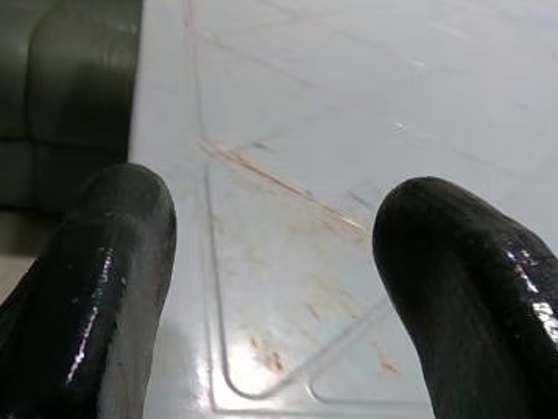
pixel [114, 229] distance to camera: 74mm
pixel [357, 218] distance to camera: 281mm
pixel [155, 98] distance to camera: 327mm
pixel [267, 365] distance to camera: 201mm
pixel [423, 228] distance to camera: 93mm
